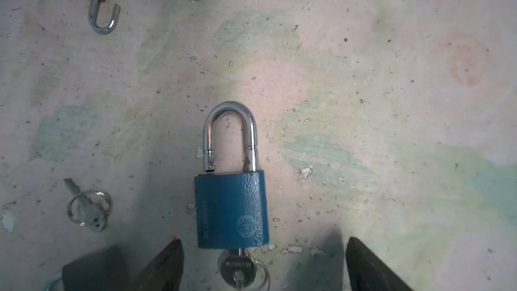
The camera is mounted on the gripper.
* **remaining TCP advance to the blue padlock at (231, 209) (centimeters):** 0.9
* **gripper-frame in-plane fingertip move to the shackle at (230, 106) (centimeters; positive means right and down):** -1.8, -5.2
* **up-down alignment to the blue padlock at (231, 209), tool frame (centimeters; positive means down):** -1.4
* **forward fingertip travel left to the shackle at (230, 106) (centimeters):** 4.7
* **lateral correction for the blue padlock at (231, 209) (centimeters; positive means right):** -1.5
